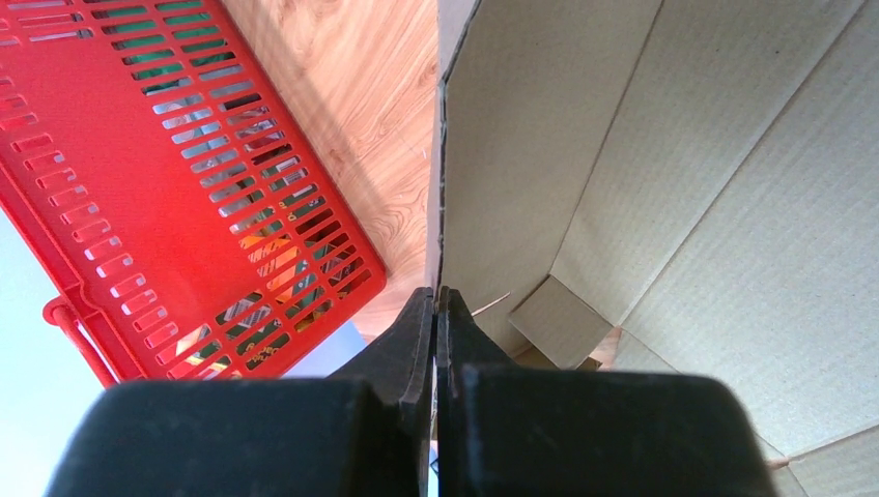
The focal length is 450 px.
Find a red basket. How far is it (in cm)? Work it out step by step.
Position in the image: (175, 207)
Endpoints: (35, 251), (280, 101)
Span in pixels = √((280 − 35)² + (251 − 101)²) = 287 px
Physical span ≈ 23.4 cm
Depth = focal length × physical span / span in pixels = 450 × 23.4 / 287 = 36.7 cm
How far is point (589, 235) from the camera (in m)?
0.236
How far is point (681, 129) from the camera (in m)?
0.180
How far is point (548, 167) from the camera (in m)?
0.183
